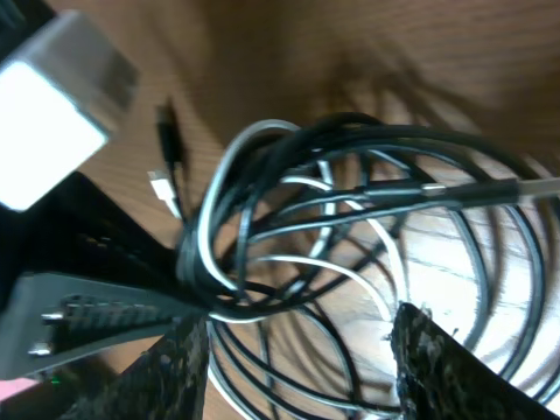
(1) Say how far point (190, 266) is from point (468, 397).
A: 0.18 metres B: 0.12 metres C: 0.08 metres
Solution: B
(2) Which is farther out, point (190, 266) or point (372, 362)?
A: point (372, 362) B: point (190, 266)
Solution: A
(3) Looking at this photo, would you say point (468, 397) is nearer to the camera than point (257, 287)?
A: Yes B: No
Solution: A
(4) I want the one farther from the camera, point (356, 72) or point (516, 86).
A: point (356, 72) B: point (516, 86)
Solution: A
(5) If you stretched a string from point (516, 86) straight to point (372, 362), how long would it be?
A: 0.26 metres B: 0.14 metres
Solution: B
